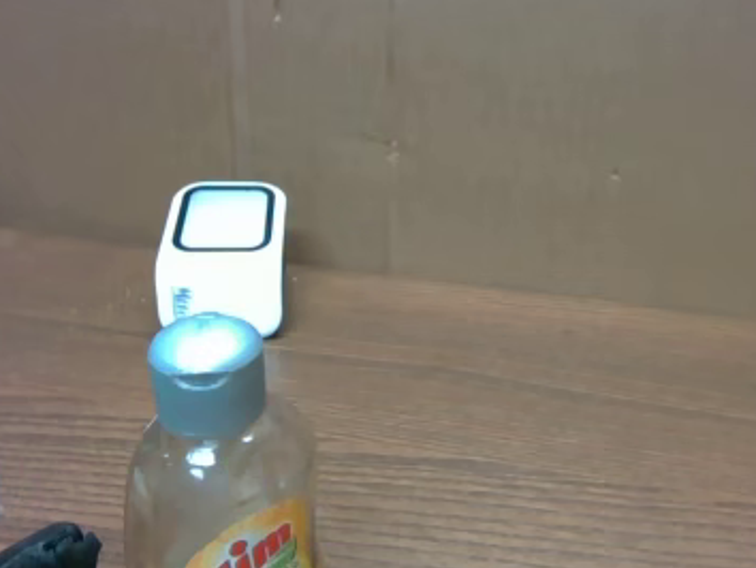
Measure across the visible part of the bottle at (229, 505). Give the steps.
Actual size ≈ 5.5 cm
Edge pixels: (127, 512), (313, 501)
Apparent size = √((313 − 127)² + (512 − 501)²) = 186 px
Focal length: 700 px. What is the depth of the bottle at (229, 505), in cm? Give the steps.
Distance from the camera = focal length × actual size ÷ apparent size = 700 × 5.5 ÷ 186 = 20.7 cm
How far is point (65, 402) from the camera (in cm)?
43.9
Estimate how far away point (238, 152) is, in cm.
63.6
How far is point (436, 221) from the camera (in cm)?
62.7
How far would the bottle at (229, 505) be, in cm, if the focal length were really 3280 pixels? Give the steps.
Distance from the camera = focal length × actual size ÷ apparent size = 3280 × 5.5 ÷ 186 = 97.0 cm
